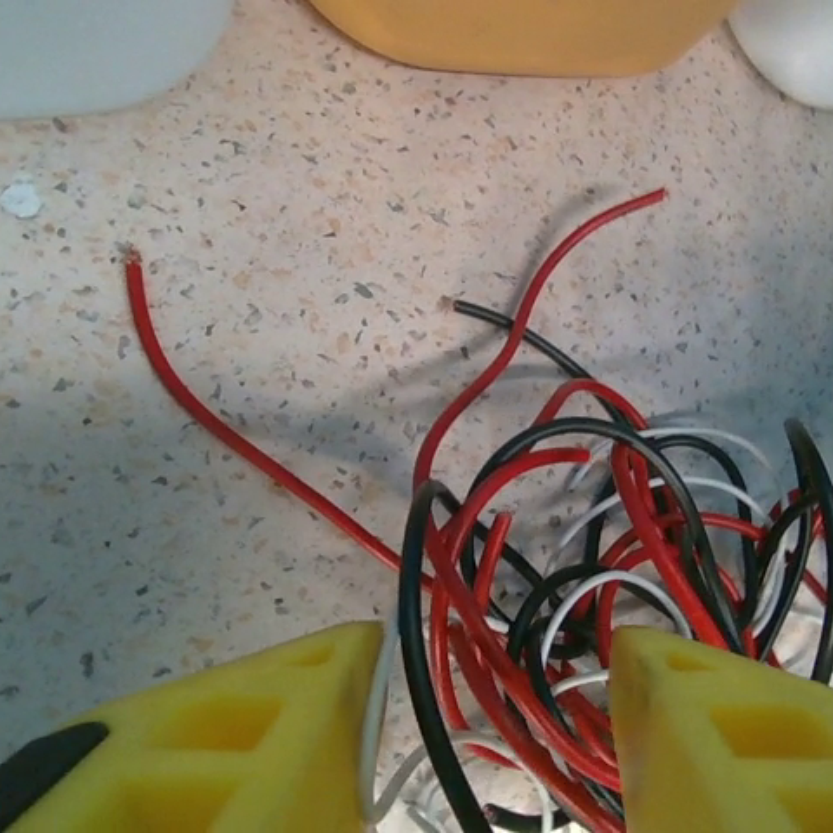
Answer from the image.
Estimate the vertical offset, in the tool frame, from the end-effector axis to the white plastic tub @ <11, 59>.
It's 7.5 cm up in the gripper's frame.

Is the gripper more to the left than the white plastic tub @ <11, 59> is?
nope

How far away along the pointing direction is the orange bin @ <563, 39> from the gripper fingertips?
I'd say 13.8 cm.

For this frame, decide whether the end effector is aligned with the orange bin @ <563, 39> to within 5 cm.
nope

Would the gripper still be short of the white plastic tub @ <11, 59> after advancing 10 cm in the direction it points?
nope

